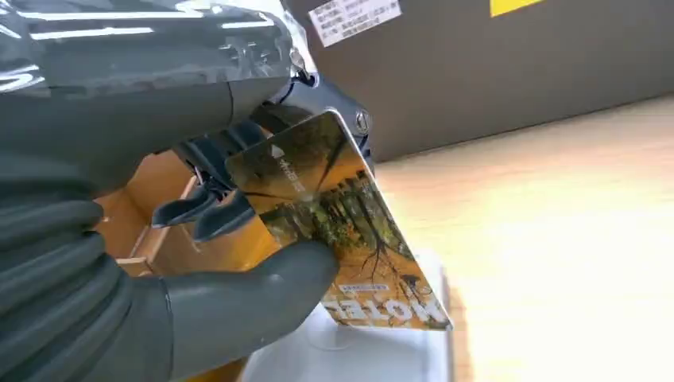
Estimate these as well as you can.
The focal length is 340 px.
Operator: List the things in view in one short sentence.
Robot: There is a robotic hand, a printed card, an open brown box, a white object, a dark grey object with a label, and a light wood-look tabletop.
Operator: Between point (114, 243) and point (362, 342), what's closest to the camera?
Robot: point (362, 342)
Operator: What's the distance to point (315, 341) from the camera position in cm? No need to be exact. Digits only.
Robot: 15
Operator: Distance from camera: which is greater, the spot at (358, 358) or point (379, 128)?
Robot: point (379, 128)
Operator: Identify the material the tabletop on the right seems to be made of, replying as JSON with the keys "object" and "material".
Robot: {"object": "tabletop", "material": "wood or a wood-look surface"}
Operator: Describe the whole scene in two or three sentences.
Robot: A dark robotic hand with a ribbed thumb holds a card printed with a picture of trees and the word "HOTEL". Below it are a white object and an open brown box on a pale wood-look table. A large dark grey object with a white label and a yellow patch stands at the back.
